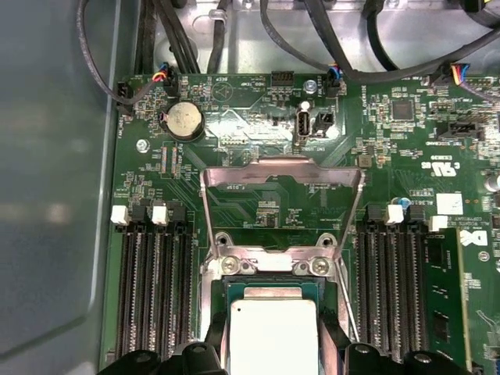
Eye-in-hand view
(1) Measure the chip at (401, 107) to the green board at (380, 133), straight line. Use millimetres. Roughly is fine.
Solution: 20 mm
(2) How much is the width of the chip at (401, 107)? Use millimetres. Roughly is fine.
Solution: 11 mm
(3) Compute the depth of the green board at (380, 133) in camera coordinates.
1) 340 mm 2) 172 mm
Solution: 2) 172 mm
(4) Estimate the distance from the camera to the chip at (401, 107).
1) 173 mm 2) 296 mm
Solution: 1) 173 mm
